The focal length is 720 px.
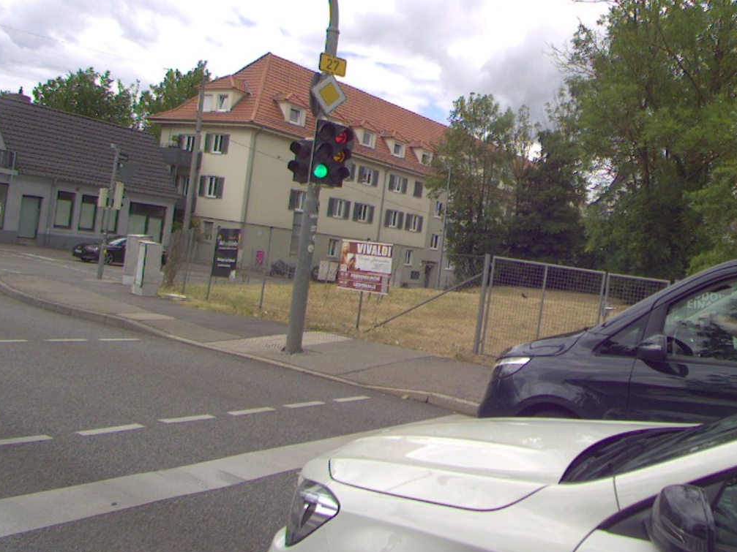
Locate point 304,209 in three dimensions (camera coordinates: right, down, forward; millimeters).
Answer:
(-4404, -4628, 53839)

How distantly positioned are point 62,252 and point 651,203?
2989cm

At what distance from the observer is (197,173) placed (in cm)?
5250

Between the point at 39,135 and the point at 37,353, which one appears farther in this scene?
the point at 39,135

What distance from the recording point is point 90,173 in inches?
1664

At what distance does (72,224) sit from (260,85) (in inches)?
662

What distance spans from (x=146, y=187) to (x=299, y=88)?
53.2 feet

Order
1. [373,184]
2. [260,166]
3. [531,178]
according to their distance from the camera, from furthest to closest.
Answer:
[373,184] → [260,166] → [531,178]

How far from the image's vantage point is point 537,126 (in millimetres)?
44337

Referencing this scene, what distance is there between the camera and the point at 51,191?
40.5m

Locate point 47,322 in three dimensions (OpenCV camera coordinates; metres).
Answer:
(-4.77, 0.68, 12.09)

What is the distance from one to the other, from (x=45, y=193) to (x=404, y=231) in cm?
2953

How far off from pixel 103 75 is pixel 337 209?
17.5m

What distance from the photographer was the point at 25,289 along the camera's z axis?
1571cm

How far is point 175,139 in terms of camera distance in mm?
53386

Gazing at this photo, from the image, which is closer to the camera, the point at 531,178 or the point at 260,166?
the point at 531,178

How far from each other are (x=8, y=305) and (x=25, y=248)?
27.3 metres

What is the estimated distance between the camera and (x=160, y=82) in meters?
61.5

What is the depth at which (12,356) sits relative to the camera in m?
8.78

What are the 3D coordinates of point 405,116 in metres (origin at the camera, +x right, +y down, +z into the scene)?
(3.51, -14.14, 66.92)

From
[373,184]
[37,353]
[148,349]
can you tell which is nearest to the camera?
[37,353]

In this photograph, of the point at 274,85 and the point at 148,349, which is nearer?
the point at 148,349

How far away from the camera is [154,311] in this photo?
13.7 m
